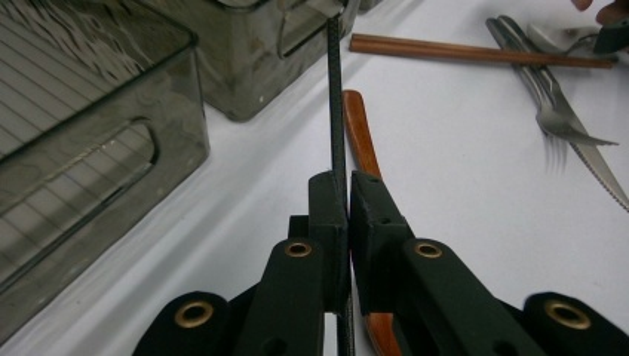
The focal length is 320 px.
less depth (the thin black stick at pixel (336, 95) vs pixel (565, 155)) - The thin black stick at pixel (336, 95)
farther object (pixel (46, 327) | pixel (613, 49)) - Pixel (613, 49)
pixel (266, 140) z-depth - 20.3 centimetres
pixel (465, 220) vs pixel (152, 111) nearer - Pixel (152, 111)
pixel (290, 109) distance to camera - 22.1 centimetres
